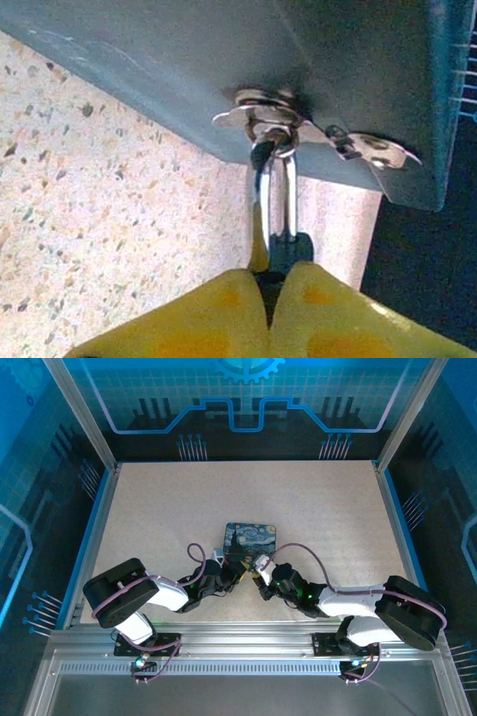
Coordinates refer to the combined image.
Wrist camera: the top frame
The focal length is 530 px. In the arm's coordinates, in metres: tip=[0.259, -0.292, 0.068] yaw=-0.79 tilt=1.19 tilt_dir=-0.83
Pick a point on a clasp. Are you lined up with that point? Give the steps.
Clasp: at (270, 107)
Spot straight below the gripper: (16, 215)
Offset right in the picture: about 0.019 m
Offset up in the picture: about 0.028 m
Picture right, in the arm's axes = (cos(yaw), sin(yaw)) = (cos(-0.79), sin(-0.79)) = (0.704, -0.710)
Picture up, in the arm's axes = (-sin(yaw), cos(yaw)) = (0.710, 0.704)
Move = offset right * picture right + offset up * picture up = 0.019 * (0.704, -0.710) + 0.028 * (0.710, 0.704) = (0.033, 0.006) m
Goal = tip + move = (0.259, -0.292) + (0.033, 0.006) = (0.292, -0.286) m
Length of the move = sqrt(0.033^2 + 0.006^2) = 0.034 m
Lined up (within 0.02 m)? 0.034 >= 0.02, so no
